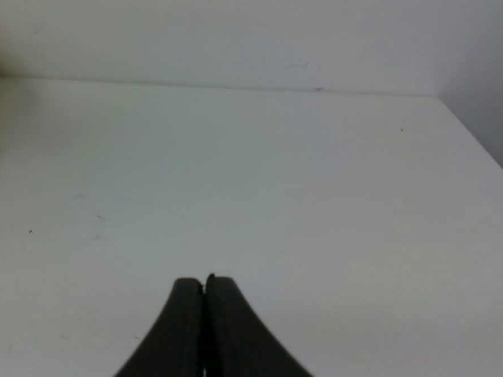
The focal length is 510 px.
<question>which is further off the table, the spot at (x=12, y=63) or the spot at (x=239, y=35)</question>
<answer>The spot at (x=239, y=35)</answer>
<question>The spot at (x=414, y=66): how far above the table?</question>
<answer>3.3 centimetres</answer>
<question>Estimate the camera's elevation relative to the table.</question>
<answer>23.8 centimetres</answer>
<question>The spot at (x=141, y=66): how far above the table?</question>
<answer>2.0 centimetres</answer>
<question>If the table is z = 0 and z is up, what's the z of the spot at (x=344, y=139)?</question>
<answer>0.0 centimetres</answer>
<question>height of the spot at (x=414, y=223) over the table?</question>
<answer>0.0 centimetres</answer>
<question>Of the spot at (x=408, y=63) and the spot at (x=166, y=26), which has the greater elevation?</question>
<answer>The spot at (x=166, y=26)</answer>
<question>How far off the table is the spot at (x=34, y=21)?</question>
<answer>6.3 centimetres</answer>
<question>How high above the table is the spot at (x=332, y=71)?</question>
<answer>2.3 centimetres</answer>
